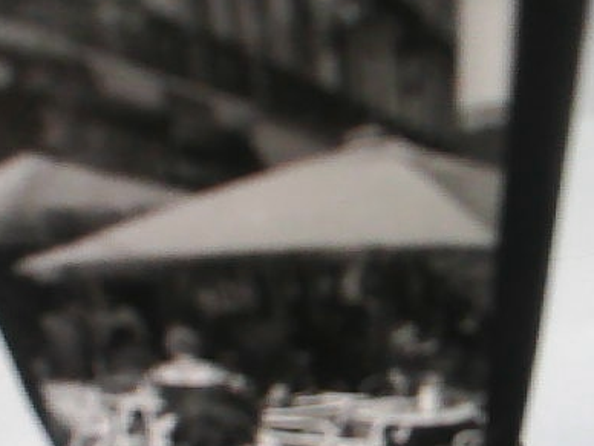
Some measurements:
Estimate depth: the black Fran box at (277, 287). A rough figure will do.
It's 0.05 m away.
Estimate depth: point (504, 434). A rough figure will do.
It's 0.06 m away.
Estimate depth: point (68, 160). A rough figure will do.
It's 0.05 m away.
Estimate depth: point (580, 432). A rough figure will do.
It's 1.17 m away.
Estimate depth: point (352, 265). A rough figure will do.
It's 0.05 m away.
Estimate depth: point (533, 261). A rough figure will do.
It's 0.05 m away.
